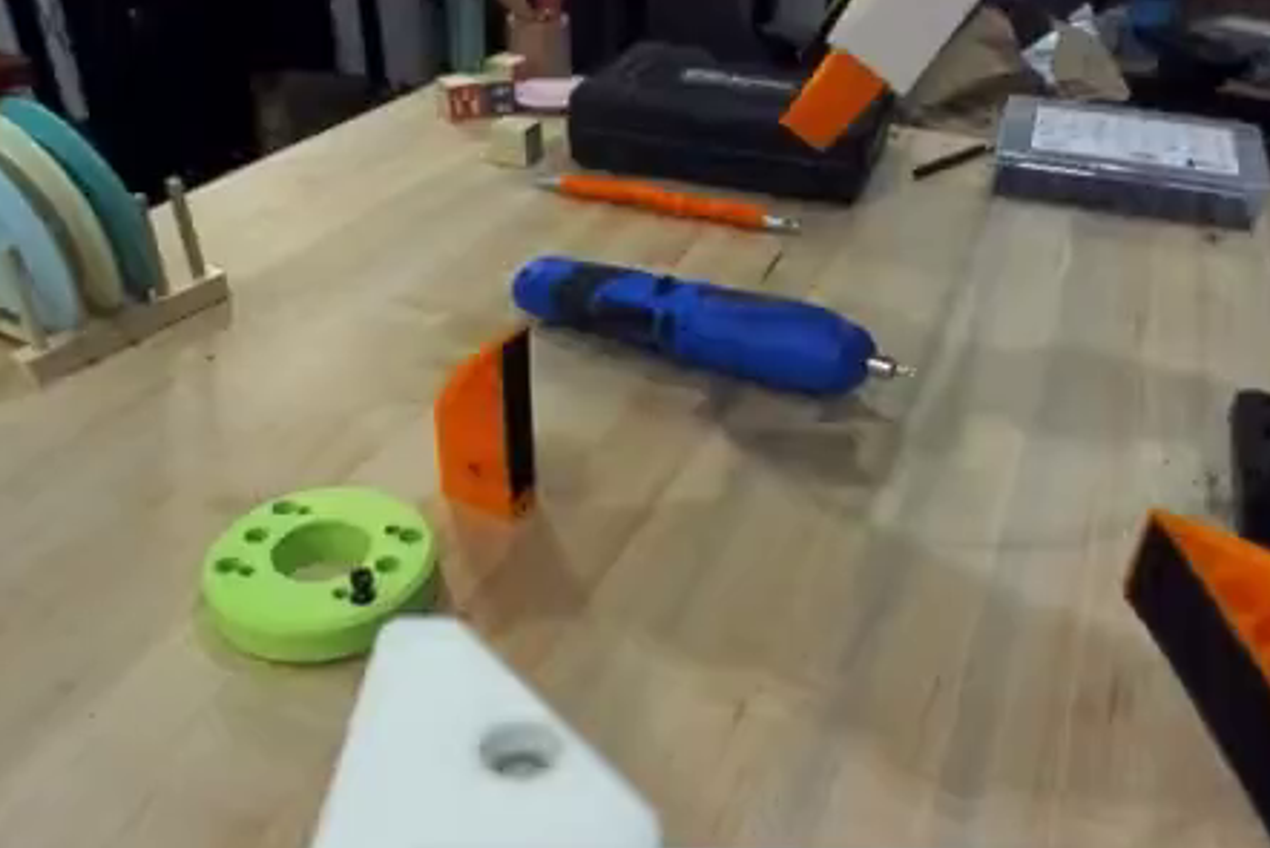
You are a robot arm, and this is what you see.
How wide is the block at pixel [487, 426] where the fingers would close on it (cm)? about 4.2 centimetres
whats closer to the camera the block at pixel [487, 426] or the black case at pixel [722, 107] the block
